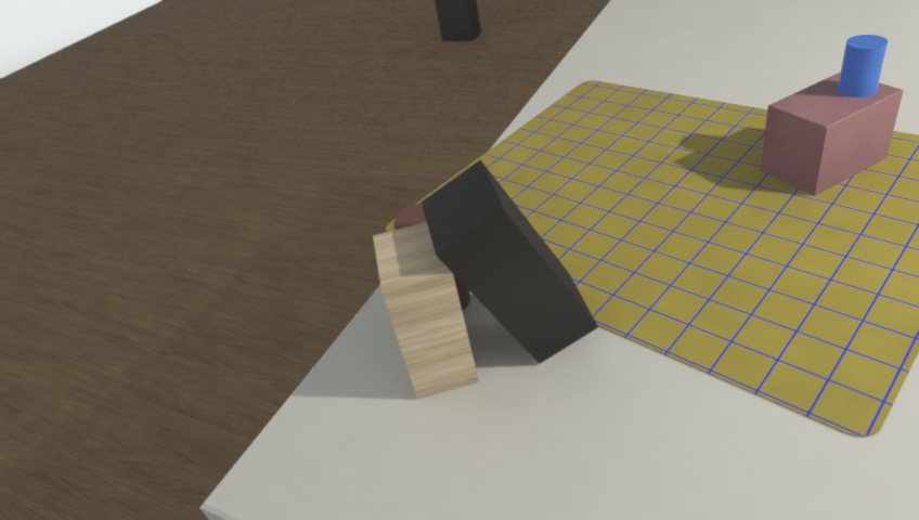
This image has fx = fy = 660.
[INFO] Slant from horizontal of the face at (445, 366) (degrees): 90
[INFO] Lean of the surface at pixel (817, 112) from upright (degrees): 90
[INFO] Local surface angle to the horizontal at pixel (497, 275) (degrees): 90
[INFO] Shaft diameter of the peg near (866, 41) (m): 0.02
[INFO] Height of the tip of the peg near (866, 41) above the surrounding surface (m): 0.03
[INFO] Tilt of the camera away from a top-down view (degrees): 53
